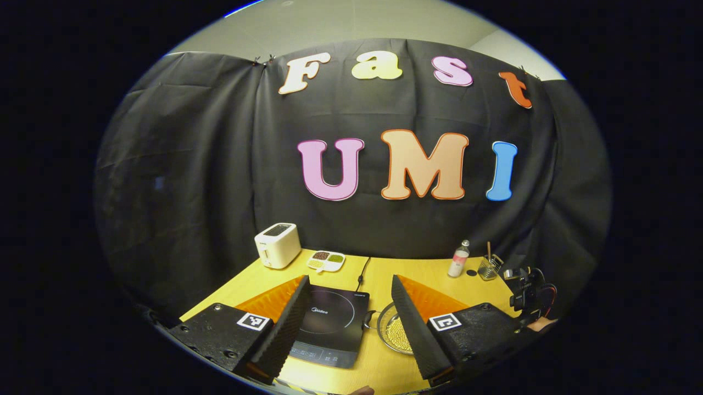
Tell me the distance between the camera and the spot at (212, 277). Use cm. Return JSON. -> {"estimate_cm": 58.4}
Which is the more faraway one, the spot at (247, 206) or the spot at (455, 111)? Return JSON. -> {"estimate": "spot at (247, 206)"}
Need to know if the spot at (349, 135) is further from the camera than the spot at (323, 237). Return JSON. -> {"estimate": false}
Need depth of the spot at (430, 78) from the camera. Use cm. Return JSON. -> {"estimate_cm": 54.7}
Work out how far the spot at (323, 237) is from the spot at (310, 180). Use cm. Return JSON. -> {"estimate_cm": 31.5}
